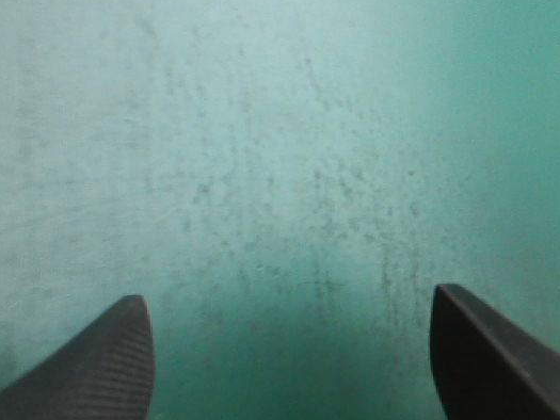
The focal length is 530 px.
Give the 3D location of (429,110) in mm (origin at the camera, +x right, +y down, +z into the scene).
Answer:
(106, -71, 372)

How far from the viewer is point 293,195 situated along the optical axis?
0.284m

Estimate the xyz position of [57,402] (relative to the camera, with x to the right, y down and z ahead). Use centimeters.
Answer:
(-3.2, 2.8, 7.8)

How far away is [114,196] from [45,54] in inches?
2.68

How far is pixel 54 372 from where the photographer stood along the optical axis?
3.39 inches

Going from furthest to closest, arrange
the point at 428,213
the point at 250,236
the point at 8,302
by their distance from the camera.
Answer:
1. the point at 428,213
2. the point at 250,236
3. the point at 8,302

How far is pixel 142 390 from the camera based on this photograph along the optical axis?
0.372ft

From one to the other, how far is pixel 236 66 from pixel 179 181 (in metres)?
0.078

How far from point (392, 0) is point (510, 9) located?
170 millimetres

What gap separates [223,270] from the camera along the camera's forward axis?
0.249m

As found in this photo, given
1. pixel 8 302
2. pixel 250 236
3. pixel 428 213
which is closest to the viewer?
pixel 8 302

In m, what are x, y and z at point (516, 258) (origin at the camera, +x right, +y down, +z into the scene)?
(0.172, 0.035, 0.387)

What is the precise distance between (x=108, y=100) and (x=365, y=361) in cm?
18.4

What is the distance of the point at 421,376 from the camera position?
0.304 m

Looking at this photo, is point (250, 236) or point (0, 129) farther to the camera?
point (250, 236)

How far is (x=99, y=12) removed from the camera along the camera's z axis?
0.247 m

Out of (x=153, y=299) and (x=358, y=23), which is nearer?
(x=153, y=299)

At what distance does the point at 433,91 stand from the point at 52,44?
26.0cm

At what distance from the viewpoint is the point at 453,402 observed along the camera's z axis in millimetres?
108

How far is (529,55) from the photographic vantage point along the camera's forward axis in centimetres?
48.0

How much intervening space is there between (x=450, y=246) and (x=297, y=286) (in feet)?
0.428

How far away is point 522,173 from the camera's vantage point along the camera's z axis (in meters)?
0.421

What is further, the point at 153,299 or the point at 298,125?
the point at 298,125
